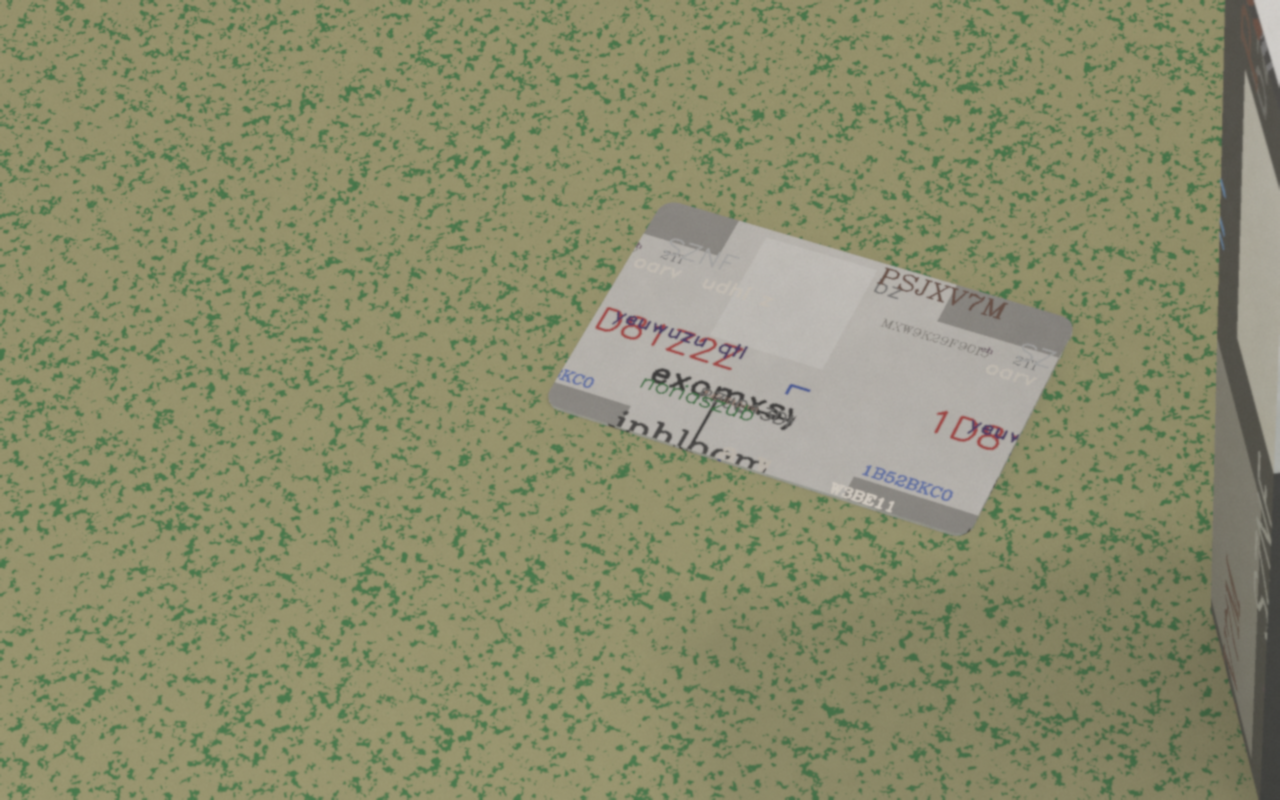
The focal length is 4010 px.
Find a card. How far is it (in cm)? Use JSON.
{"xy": [813, 367], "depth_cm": 75.0}
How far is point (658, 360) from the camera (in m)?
0.755
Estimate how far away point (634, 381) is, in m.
0.753
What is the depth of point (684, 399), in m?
0.749
